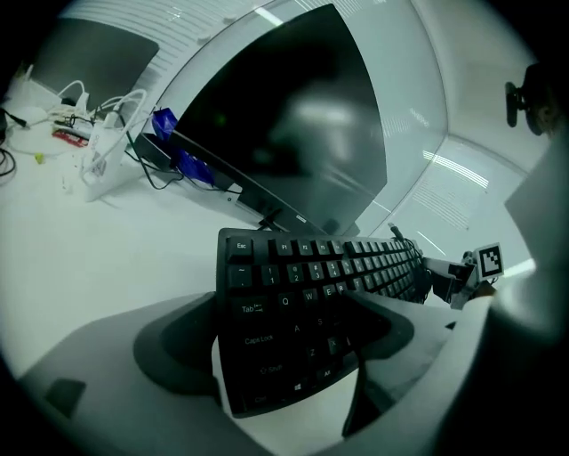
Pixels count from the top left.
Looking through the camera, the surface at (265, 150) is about nineteen centimetres away.
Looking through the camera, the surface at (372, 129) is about twenty-six centimetres away.
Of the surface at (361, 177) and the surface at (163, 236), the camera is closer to the surface at (163, 236).
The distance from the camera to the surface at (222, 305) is eight centimetres.
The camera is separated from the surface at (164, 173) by twenty-four centimetres.
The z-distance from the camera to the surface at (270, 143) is nineteen centimetres.
